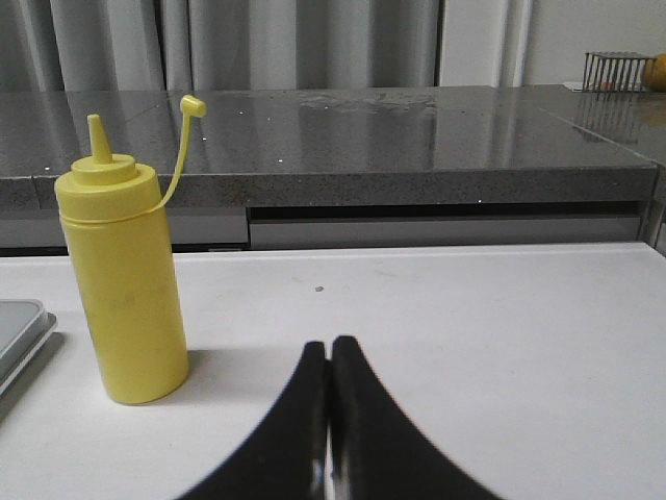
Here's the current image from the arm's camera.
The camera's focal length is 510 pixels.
**Question:** How far away from the viewer does point (438, 82) sit (m)? Roughly is fine.
**Answer:** 1.14 m

**Question:** Verify: point (330, 482) has smaller depth from the camera than point (394, 279).
**Answer:** Yep

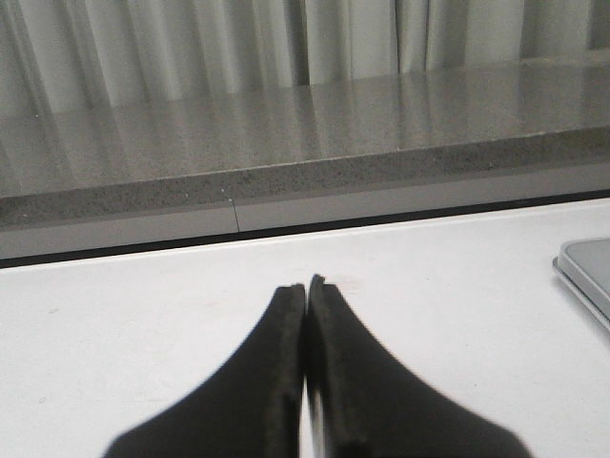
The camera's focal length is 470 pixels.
**Question:** How far away from the viewer does point (227, 83) sit (m)? Roughly is fine.
**Answer:** 1.14 m

**Question:** Verify: point (38, 95) has smaller depth from the camera than point (514, 141).
**Answer:** Nope

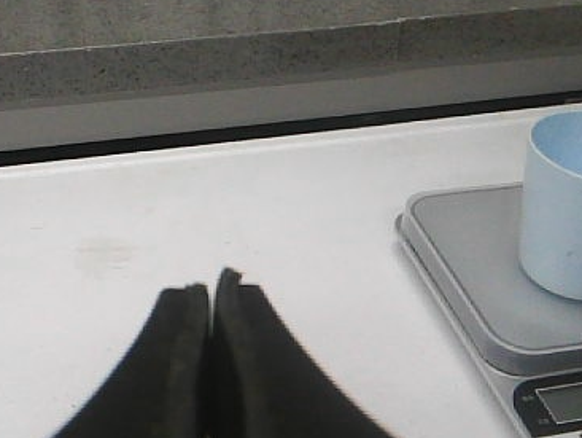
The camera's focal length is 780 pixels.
**Question:** How far away from the viewer does point (336, 89) sit (m)? Roughly is fine.
**Answer:** 0.65 m

**Question:** Verify: point (353, 375) has smaller depth from the camera than point (54, 168).
**Answer:** Yep

